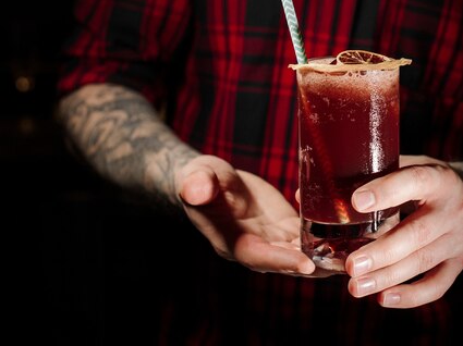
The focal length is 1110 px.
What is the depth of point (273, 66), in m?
0.91
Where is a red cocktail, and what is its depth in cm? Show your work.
Pixel: (345, 149)
Edge pixels: (332, 269), (356, 51)
Apparent span = √((356 − 332)² + (269 − 51)²) = 219 px
Actual span ≈ 13.6 cm
Distance = focal length × actual span / apparent span = 1110 × 13.6 / 219 = 68.9 cm
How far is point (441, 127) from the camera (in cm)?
94.1
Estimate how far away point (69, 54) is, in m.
0.96
